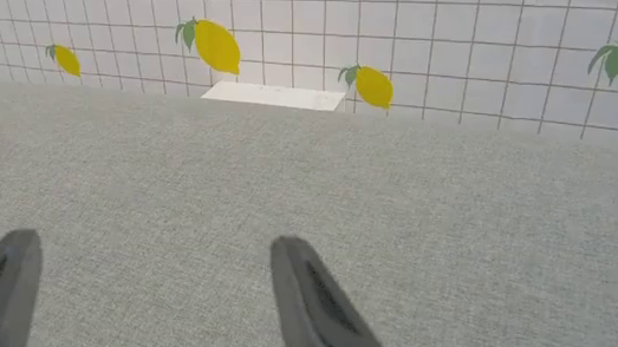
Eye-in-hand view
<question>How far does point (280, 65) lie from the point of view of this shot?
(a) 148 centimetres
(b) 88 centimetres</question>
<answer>b</answer>
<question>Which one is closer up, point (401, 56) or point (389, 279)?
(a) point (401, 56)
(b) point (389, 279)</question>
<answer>b</answer>
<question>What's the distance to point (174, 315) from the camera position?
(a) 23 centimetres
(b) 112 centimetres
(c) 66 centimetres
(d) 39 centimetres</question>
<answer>a</answer>
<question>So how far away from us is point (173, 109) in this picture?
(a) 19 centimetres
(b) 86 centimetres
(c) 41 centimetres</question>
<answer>c</answer>
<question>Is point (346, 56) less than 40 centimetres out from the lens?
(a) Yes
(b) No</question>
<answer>b</answer>
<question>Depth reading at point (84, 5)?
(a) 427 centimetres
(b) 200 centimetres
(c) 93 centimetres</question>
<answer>c</answer>
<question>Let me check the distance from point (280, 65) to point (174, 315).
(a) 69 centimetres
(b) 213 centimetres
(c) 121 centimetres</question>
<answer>a</answer>
